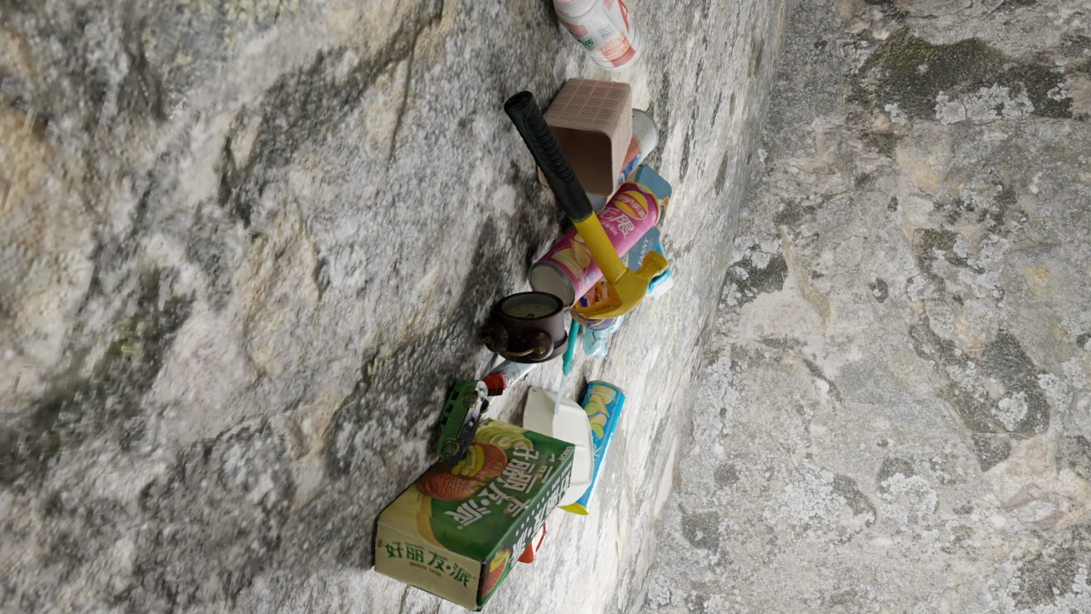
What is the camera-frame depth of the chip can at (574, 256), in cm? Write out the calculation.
Edge pixels: (538, 291), (648, 188)
Real span across the line of sight: about 19.0 cm
Span in the image = sqrt((648 - 538)^2 + (291 - 188)^2) = 151 px
Focal length: about 780 px
Distance = focal length * real span / span in the image = 780 * 19.0 / 151 = 98.1 cm
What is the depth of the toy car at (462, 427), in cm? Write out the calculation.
Edge pixels: (478, 380), (441, 460)
Real span across the line of sight: about 9.0 cm
Span in the image = sqrt((478 - 441)^2 + (460 - 380)^2) = 88 px
Distance = focal length * real span / span in the image = 780 * 9.0 / 88 = 79.8 cm
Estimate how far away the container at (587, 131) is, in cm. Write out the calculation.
Edge pixels: (590, 79), (590, 197)
Real span across the line of sight: about 13.5 cm
Span in the image = 197 - 79 = 118 px
Distance = focal length * real span / span in the image = 780 * 13.5 / 118 = 89.2 cm
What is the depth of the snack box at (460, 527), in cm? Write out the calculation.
Edge pixels: (528, 429), (415, 587)
Real span across the line of sight: about 19.9 cm
Span in the image = sqrt((528 - 415)^2 + (587 - 429)^2) = 194 px
Distance = focal length * real span / span in the image = 780 * 19.9 / 194 = 80.0 cm
